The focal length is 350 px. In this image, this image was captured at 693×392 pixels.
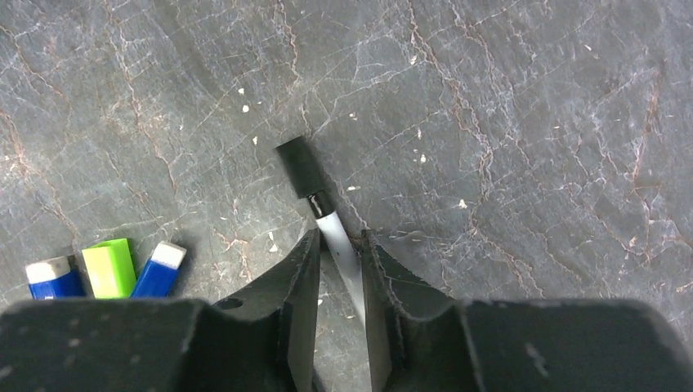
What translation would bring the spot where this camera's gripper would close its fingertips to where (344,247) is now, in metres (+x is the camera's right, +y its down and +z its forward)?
(0.001, 0.005, 0.001)

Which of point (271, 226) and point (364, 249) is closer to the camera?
point (364, 249)

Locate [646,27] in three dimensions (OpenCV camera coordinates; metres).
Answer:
(0.124, -0.070, 0.144)

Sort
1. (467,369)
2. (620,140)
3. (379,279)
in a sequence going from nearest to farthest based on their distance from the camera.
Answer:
(467,369) → (379,279) → (620,140)

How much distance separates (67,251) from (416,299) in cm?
15.8

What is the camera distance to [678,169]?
0.151 m

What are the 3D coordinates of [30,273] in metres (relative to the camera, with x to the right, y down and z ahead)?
(-0.129, 0.031, 0.144)

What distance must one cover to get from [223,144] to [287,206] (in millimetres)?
37

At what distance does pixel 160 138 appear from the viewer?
0.149 m

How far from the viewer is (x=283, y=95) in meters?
0.147

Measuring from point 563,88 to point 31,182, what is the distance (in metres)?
0.230

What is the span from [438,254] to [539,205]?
0.049m

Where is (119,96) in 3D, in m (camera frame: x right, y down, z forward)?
(-0.094, -0.042, 0.146)

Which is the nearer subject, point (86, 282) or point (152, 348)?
point (152, 348)

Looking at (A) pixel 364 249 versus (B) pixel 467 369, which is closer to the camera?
(B) pixel 467 369

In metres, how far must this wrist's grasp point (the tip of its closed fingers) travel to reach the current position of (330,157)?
0.034

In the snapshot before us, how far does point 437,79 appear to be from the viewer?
14.6 centimetres

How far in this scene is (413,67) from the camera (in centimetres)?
14.5

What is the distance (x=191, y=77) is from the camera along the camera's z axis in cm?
14.6

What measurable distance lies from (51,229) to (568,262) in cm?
22.9

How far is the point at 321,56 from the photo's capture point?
145 mm

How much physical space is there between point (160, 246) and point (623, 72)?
205mm

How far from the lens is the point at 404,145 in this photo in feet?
0.490

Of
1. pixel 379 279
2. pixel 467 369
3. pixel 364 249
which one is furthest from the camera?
pixel 364 249

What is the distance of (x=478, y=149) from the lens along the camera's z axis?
150mm

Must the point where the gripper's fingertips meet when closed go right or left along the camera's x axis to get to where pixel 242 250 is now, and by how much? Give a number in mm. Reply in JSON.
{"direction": "left", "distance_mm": 43}

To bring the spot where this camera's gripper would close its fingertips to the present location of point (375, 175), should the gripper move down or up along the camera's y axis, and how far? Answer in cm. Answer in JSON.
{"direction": "up", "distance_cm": 2.6}
